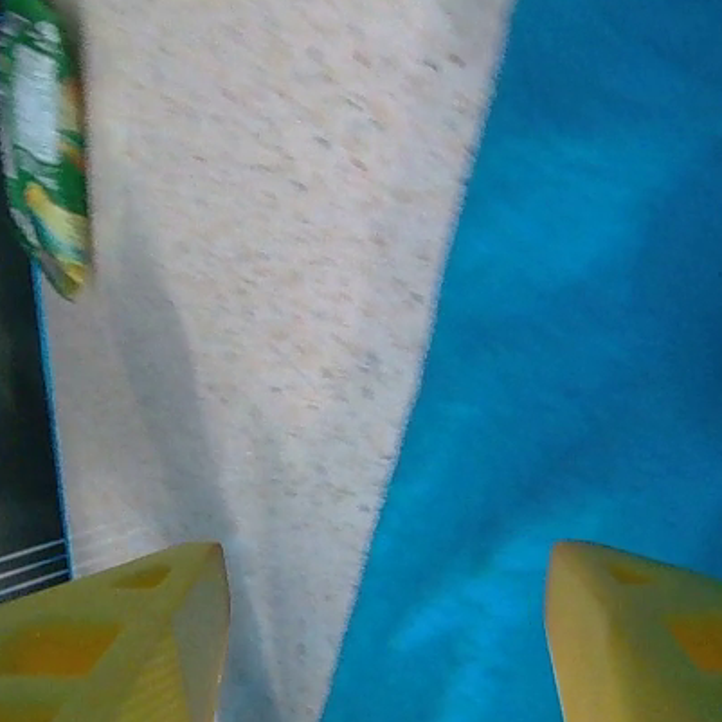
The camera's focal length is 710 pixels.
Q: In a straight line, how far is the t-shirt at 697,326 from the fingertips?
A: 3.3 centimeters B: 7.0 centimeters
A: B: 7.0 centimeters
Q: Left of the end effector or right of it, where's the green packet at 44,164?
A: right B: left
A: B: left
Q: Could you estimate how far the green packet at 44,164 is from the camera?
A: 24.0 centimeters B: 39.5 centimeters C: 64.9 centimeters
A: B: 39.5 centimeters
